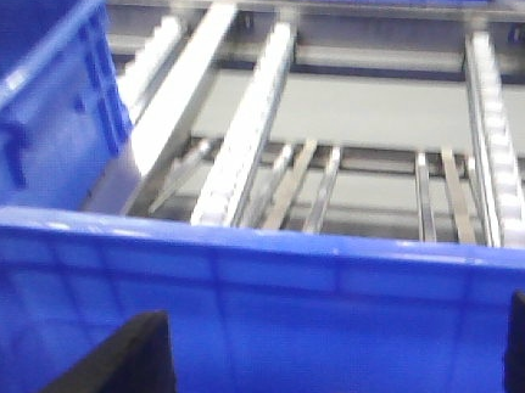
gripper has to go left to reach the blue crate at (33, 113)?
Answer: Yes
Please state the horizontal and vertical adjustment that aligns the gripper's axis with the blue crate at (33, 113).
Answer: 23.2 cm to the left; 4.2 cm down
